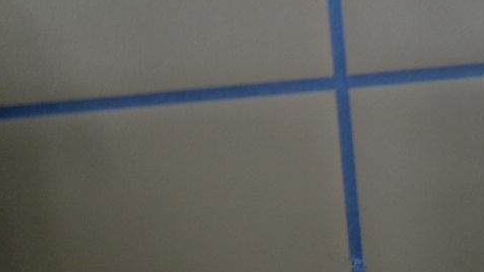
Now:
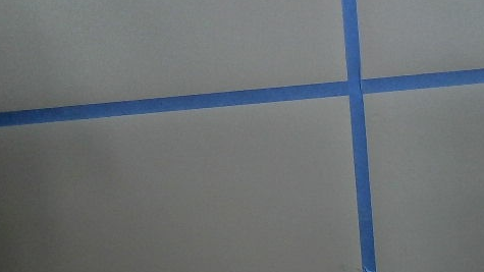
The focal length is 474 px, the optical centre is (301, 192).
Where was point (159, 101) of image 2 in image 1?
[152, 96]
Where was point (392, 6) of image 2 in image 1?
[377, 3]
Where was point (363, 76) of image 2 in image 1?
[349, 72]
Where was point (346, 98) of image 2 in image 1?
[333, 92]
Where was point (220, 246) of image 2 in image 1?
[212, 236]
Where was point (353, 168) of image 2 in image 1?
[340, 160]
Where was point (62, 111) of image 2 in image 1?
[58, 106]
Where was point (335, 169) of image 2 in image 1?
[323, 162]
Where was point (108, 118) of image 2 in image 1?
[103, 113]
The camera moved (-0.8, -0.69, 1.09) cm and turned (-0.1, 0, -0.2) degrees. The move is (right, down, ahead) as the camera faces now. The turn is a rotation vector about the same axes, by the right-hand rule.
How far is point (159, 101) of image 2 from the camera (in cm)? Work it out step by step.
Same point in image 1: (152, 96)
Lens distortion: small
Without the rotation = (152, 96) rotated by (0.1, 0, 0.2) degrees = (152, 95)
Shift in x = 152 - 159 = -7 px, too small to triangulate
Depth: about 33.5 cm
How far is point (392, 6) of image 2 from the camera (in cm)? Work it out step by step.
Same point in image 1: (377, 3)
Lens distortion: small
Without the rotation = (377, 3) rotated by (0.1, 0, 0.2) degrees = (378, 2)
Shift in x = 378 - 392 = -14 px
Pixels from centre = 378 - 301 = 77 px
Depth = (focal length * move right - pixels from centre * move ahead) / shift = (474 * (-0.8) - 77 * 1.09) / (-14) = (-379.2 - 83.93) / (-14) = -463.13 / (-14) = 33.1 cm
